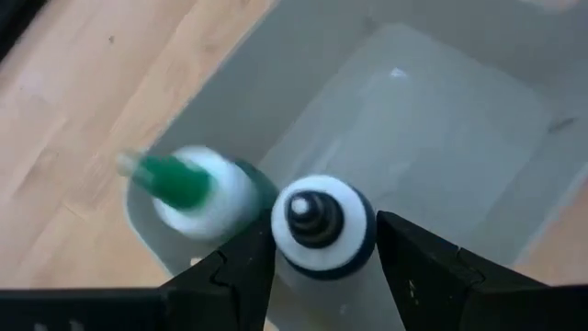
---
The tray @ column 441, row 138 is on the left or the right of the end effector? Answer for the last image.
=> right
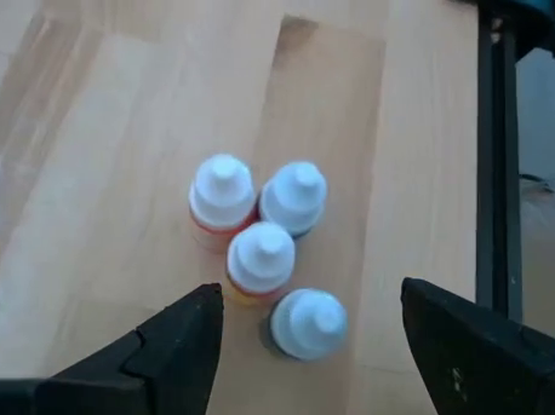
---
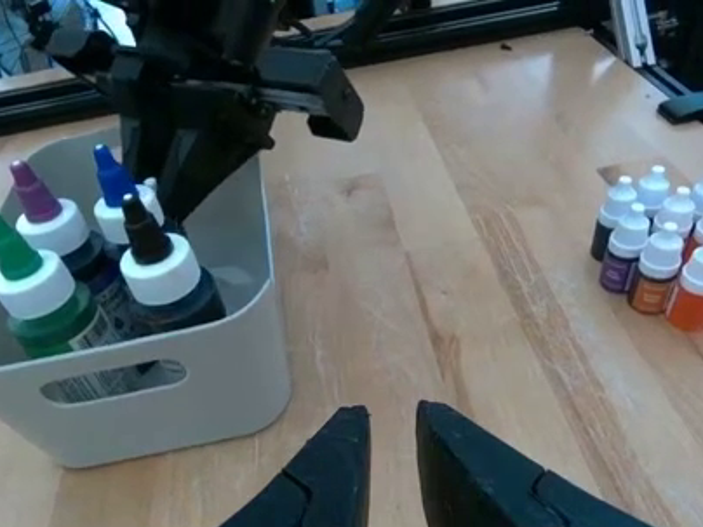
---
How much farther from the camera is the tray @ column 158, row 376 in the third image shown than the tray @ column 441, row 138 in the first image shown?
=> 5.9 cm
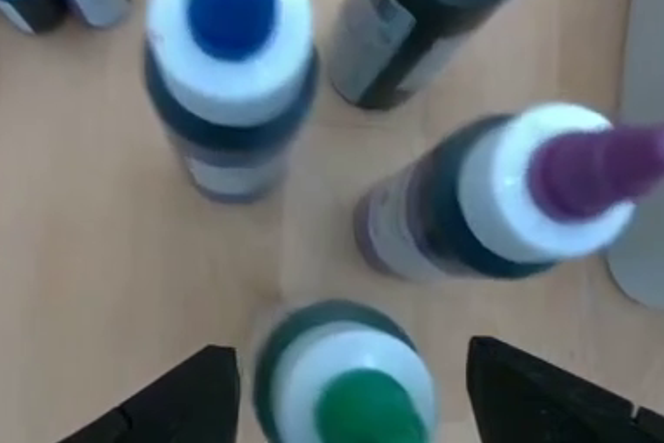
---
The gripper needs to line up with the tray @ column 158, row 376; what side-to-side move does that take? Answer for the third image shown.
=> 8.3 cm to the left
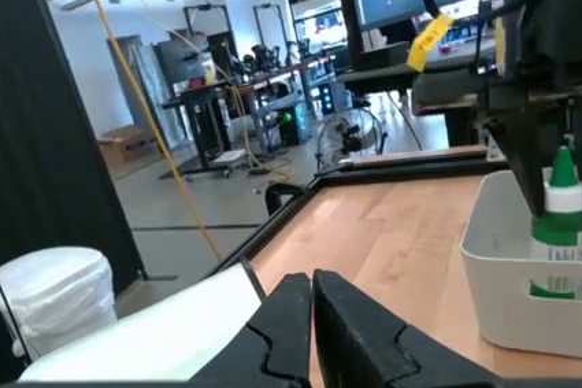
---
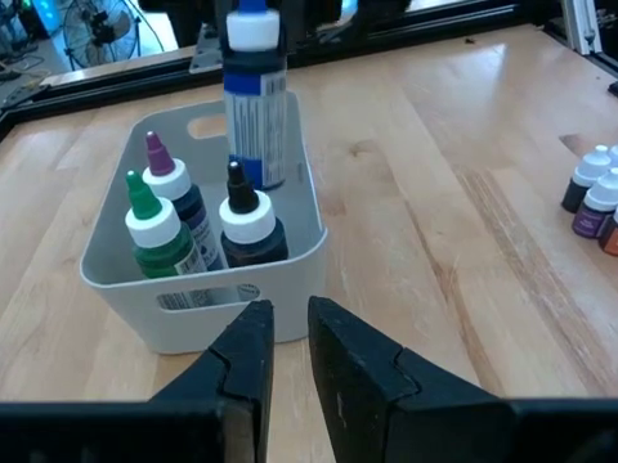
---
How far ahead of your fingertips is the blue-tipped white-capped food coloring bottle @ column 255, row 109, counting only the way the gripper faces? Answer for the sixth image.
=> 13.5 cm
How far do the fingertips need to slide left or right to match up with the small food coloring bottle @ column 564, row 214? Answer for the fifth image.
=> 17.7 cm to the right
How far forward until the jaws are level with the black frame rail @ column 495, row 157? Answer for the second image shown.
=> 6.7 cm
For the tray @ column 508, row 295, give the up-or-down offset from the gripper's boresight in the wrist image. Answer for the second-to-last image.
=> 11.1 cm down
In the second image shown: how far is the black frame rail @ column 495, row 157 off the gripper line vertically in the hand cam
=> 2.5 cm up
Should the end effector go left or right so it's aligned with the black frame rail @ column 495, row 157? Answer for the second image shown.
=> right
